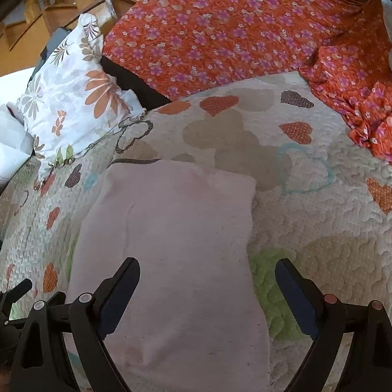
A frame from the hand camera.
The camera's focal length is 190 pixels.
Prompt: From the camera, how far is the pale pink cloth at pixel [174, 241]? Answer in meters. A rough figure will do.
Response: 0.17 meters

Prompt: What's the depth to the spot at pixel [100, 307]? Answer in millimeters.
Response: 62 millimeters

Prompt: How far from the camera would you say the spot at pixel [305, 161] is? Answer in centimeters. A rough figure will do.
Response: 23 centimeters

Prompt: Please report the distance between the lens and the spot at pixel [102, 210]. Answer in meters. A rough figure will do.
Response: 0.22 meters

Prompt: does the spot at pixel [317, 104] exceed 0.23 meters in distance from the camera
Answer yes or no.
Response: yes

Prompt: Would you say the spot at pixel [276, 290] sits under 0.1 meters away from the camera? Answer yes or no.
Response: no

